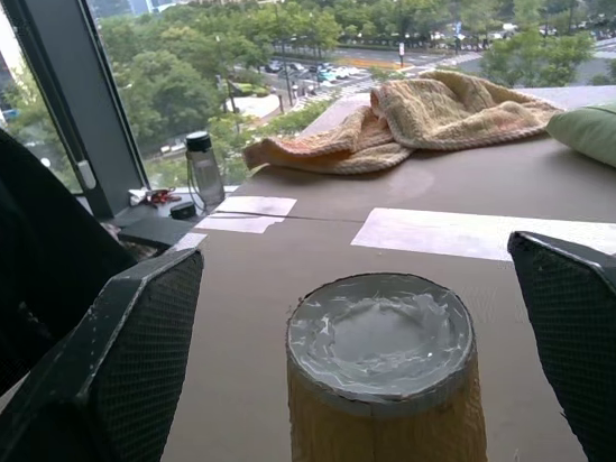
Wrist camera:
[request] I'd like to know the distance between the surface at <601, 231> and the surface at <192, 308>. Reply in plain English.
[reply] Somewhere around 306 millimeters.
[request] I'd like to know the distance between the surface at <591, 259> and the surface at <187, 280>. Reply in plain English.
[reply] Somewhere around 75 millimeters.
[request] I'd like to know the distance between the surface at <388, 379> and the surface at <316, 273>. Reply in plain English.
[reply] Somewhere around 224 millimeters.
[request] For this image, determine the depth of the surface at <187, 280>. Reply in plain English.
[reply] It's roughly 92 millimeters from the lens.
